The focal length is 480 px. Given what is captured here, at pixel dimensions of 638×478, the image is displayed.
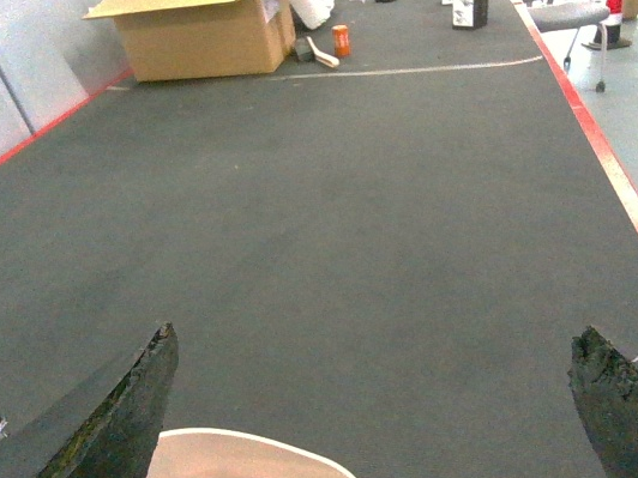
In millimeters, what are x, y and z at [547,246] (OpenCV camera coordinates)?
(314, 10, 653)

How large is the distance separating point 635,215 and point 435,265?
305 mm

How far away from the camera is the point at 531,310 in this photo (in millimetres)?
563

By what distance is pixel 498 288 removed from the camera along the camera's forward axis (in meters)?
0.603

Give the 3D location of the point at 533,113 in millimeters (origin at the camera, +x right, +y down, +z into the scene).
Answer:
(446, -263, 985)

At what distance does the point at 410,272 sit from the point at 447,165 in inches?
11.76

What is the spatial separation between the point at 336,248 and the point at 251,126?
0.536 metres

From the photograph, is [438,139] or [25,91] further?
[25,91]

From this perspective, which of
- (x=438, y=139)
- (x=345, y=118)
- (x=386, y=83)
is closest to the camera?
(x=438, y=139)

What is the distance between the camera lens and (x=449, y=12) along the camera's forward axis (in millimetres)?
1752

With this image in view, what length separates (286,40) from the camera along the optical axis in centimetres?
153.6

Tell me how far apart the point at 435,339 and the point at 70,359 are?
0.442 m

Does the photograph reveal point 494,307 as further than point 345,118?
No

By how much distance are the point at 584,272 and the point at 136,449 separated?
0.635 m

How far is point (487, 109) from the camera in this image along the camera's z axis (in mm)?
1027

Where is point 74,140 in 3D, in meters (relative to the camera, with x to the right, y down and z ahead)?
(-0.618, -0.250, 1.217)

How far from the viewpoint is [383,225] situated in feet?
2.436

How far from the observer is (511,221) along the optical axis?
709 mm

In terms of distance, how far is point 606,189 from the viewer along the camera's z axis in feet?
2.415

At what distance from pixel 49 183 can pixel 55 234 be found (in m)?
0.242

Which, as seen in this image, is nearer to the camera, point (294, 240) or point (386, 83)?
point (294, 240)

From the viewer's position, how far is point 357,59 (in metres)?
1.432

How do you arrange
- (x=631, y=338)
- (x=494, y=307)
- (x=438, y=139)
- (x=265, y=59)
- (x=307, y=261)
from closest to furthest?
(x=631, y=338)
(x=494, y=307)
(x=307, y=261)
(x=438, y=139)
(x=265, y=59)
